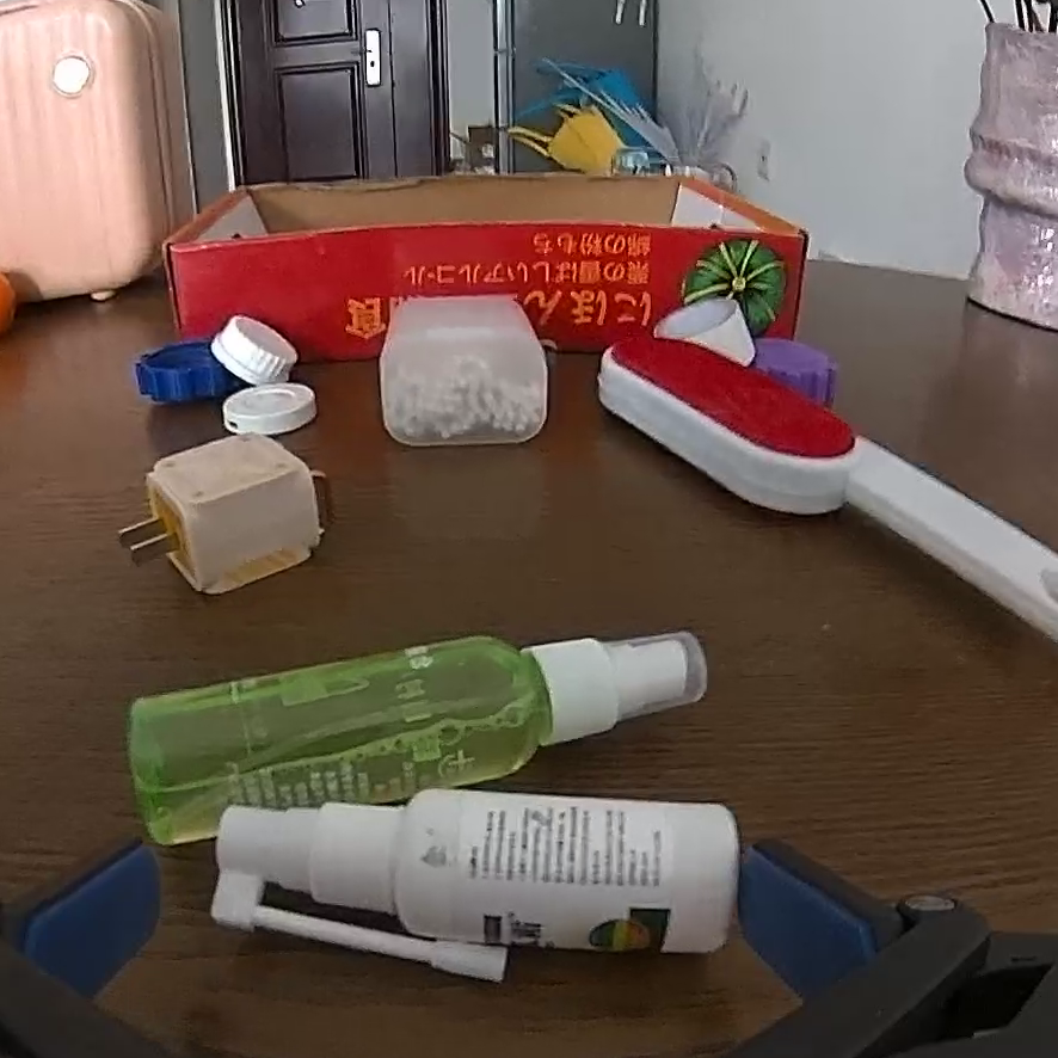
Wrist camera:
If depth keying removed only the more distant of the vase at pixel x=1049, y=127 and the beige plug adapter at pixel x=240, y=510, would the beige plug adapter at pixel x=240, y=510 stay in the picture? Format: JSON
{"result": "yes"}
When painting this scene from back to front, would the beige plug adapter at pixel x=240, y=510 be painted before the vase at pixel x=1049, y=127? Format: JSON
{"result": "no"}
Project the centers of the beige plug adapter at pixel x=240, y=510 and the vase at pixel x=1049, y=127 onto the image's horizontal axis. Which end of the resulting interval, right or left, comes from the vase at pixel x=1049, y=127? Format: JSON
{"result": "right"}
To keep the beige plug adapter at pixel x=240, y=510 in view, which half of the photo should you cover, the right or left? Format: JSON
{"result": "right"}
